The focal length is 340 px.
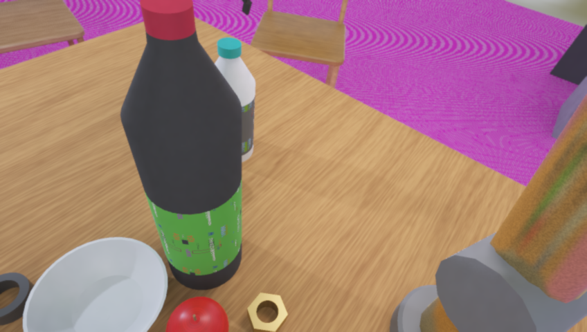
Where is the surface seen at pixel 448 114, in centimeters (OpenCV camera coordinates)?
(97.4, -32.5, 215.3)

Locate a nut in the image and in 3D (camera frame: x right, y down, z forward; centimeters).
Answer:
(269, 303), at (-2.7, 15.5, 38.6)

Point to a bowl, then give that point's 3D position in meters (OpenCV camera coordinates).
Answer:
[99,290], at (-0.217, 0.139, 0.383)

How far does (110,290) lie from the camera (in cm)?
38.4

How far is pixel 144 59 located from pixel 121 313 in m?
0.288

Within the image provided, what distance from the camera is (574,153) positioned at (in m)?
0.187

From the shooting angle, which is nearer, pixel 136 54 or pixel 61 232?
pixel 61 232

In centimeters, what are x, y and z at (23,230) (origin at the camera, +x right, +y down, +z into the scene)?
(-33.5, 8.0, 42.5)

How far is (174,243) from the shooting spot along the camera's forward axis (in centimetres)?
32.7

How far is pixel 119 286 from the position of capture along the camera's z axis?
1.274ft

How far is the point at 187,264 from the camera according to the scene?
354 mm

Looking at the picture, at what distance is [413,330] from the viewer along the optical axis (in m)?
0.361

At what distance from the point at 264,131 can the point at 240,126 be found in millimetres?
334

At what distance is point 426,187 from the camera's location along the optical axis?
551mm

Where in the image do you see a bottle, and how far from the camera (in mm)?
(187, 147), 232 mm

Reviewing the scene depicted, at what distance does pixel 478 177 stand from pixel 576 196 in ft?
1.382

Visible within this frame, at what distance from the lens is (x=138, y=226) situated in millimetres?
447

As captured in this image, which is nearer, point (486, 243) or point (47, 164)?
point (486, 243)

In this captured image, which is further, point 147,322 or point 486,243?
point 147,322

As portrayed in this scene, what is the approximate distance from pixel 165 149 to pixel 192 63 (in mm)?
60
